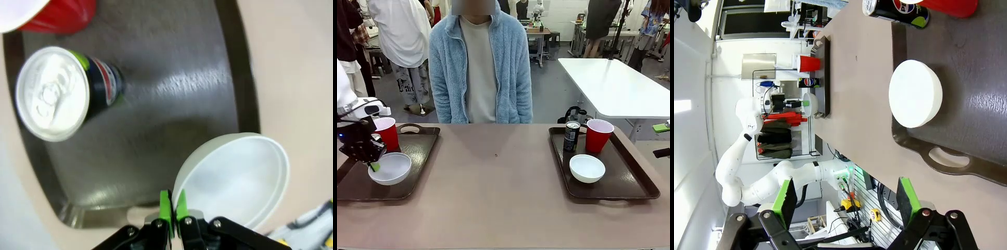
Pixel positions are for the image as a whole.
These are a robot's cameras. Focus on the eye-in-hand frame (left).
How far does the camera sit from the spot at (220, 173), in centimeters? Number only.

15.1

Tell me the distance from the viewpoint to the slim dark drink can near (67, 93). Measure in centimeters. Number only.

8.9

Let me know the depth of the spot at (250, 174). Measure in centimeters. Number only.

15.1

